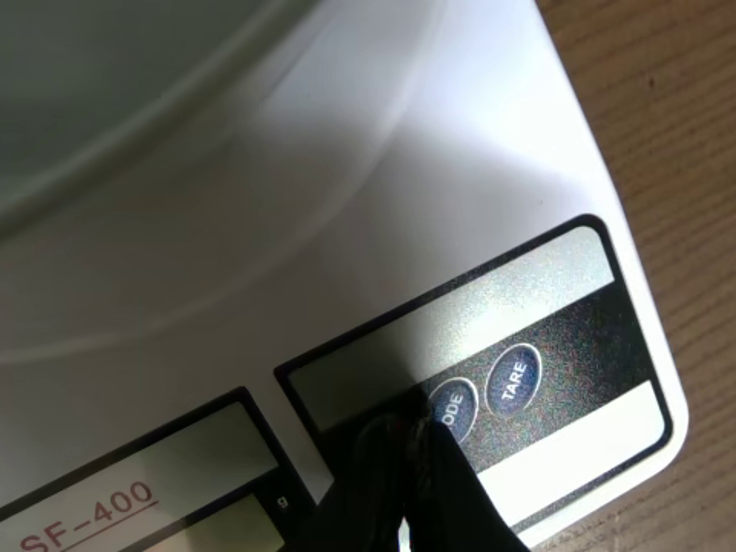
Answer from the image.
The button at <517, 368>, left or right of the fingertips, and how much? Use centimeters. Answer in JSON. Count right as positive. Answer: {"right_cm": 2.2}
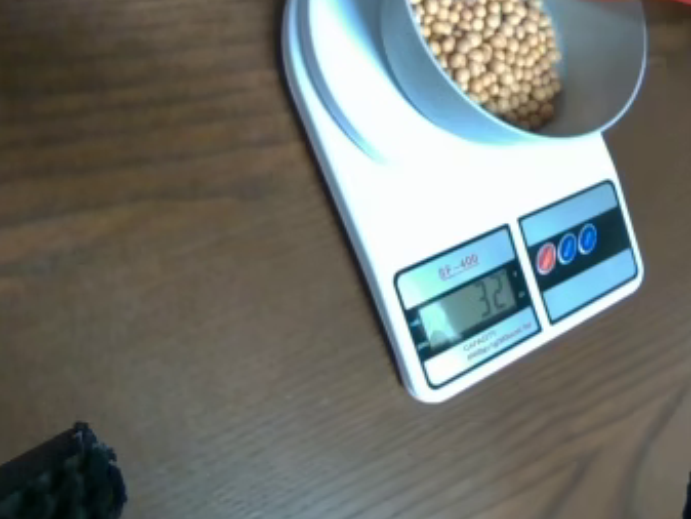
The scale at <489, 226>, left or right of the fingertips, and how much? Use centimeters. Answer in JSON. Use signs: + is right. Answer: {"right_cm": 3.8}
